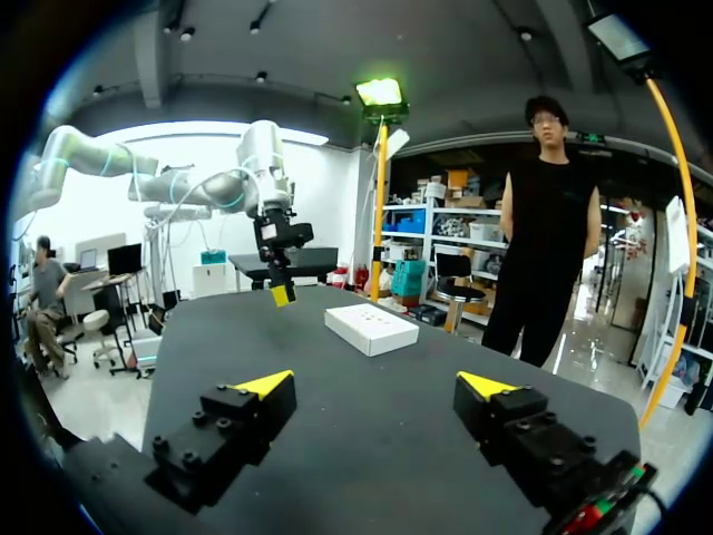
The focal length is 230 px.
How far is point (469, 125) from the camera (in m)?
2.39
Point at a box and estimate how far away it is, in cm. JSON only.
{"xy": [371, 328], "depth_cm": 51.3}
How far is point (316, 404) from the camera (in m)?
0.31
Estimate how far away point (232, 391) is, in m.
0.07
